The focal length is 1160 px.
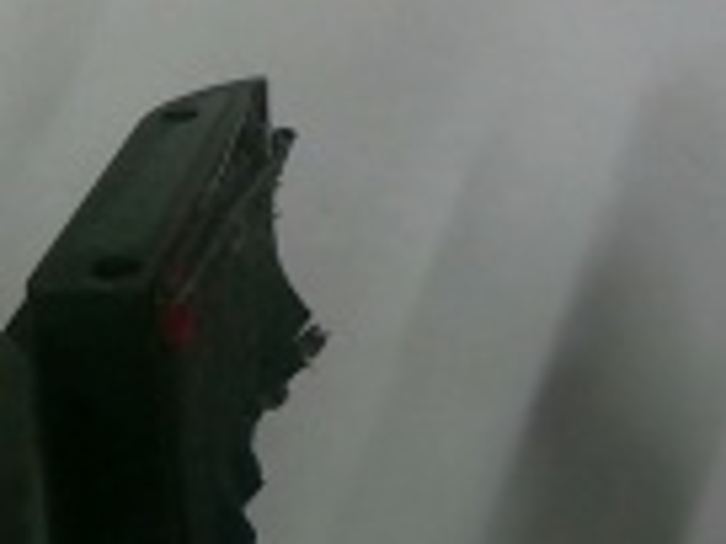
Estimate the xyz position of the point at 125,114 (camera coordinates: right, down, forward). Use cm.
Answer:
(-2.9, -2.0, 14.4)

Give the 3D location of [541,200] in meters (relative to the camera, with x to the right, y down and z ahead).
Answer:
(0.021, -0.009, 0.137)

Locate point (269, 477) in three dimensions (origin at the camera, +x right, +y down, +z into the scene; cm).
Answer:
(-1.0, 2.3, 13.6)

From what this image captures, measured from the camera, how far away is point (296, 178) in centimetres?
14.1

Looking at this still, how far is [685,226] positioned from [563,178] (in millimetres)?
15

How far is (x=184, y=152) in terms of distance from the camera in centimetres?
9.2

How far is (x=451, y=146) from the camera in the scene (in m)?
0.139

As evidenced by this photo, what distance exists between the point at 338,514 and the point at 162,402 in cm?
6.2

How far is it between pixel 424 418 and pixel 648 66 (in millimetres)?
50

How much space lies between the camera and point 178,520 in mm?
79

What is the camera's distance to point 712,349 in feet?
0.435

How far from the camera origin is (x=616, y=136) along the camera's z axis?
5.40 inches

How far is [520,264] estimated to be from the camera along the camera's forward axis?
0.136m

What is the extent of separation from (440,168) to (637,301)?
1.10 inches

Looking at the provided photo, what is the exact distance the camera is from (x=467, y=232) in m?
0.137

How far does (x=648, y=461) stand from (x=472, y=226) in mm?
33

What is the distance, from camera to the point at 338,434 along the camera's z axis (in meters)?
0.136
